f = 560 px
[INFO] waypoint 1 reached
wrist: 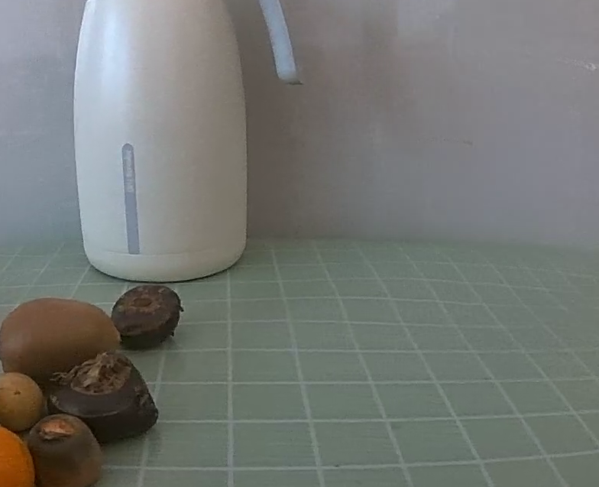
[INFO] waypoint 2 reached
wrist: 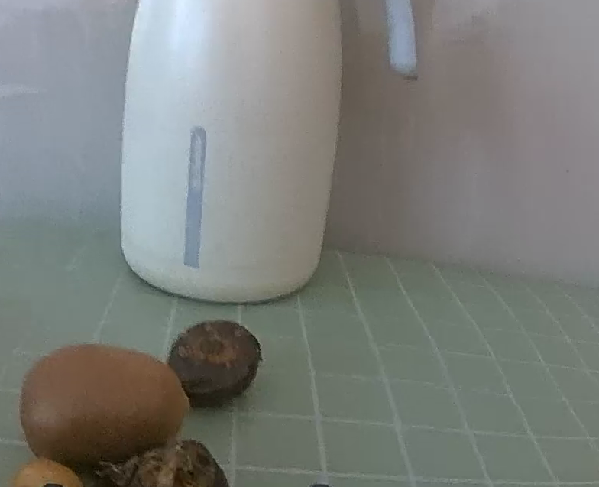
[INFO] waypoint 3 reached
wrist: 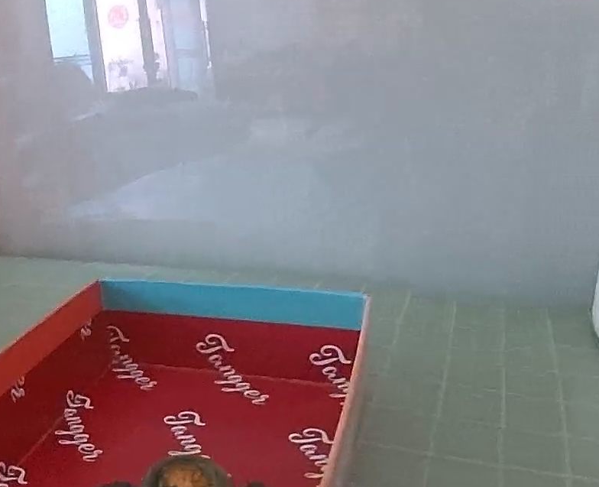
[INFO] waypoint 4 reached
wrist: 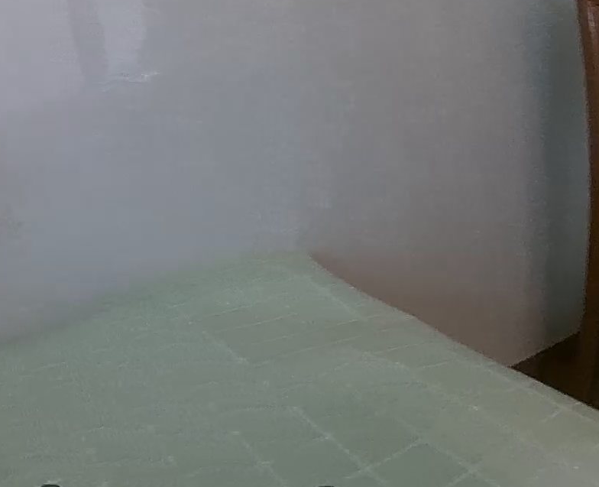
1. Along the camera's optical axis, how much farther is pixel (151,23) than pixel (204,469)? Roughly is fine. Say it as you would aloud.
Two hundred fifteen millimetres.
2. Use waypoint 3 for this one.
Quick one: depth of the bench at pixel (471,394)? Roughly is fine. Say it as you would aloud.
Three hundred fifteen millimetres.
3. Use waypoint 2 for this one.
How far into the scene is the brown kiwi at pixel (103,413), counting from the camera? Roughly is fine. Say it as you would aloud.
One hundred sixty-nine millimetres.
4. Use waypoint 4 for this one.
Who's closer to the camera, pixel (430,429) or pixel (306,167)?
Pixel (430,429).
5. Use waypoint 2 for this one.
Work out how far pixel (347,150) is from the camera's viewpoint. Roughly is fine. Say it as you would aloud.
Four hundred twenty-nine millimetres.
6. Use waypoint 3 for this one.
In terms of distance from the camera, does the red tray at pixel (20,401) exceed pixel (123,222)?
Nope.
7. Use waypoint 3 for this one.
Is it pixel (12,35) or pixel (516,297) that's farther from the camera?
Pixel (12,35).
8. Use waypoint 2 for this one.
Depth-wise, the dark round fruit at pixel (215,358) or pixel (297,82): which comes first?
The dark round fruit at pixel (215,358).
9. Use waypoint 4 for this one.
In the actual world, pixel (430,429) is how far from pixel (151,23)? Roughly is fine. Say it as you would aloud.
Four hundred millimetres.
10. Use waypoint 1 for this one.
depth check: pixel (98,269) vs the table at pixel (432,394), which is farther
Pixel (98,269).
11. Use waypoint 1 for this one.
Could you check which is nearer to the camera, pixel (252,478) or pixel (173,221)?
Pixel (252,478).
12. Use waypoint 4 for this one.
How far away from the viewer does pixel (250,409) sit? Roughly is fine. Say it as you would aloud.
Three hundred four millimetres.
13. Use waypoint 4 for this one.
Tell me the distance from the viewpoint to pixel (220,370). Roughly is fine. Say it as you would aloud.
Three hundred fifty-one millimetres.
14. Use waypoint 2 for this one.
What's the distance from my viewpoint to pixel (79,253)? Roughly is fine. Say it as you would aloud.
Three hundred seventy-two millimetres.
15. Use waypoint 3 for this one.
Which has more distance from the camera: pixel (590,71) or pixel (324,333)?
Pixel (590,71).
